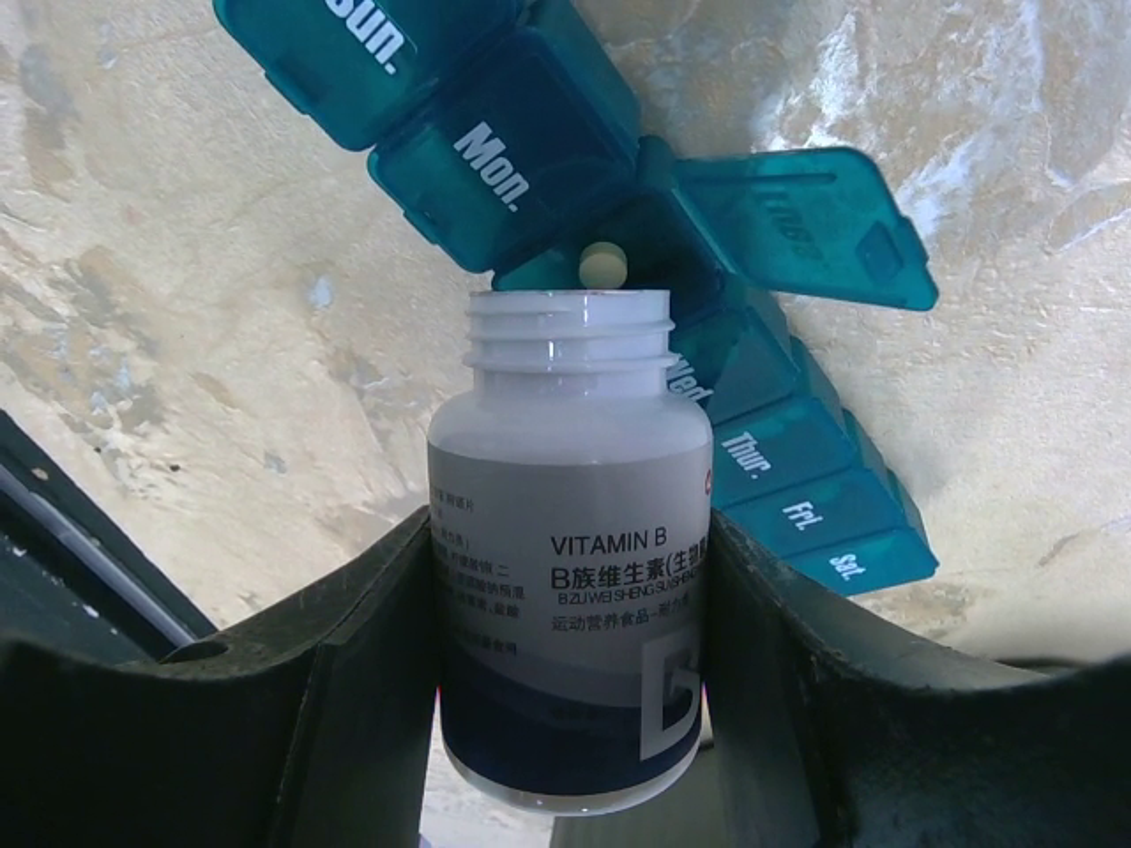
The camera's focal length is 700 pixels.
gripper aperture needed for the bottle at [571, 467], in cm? 4.5 cm
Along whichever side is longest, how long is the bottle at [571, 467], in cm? 8.2 cm
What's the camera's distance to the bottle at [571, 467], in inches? 4.0 in
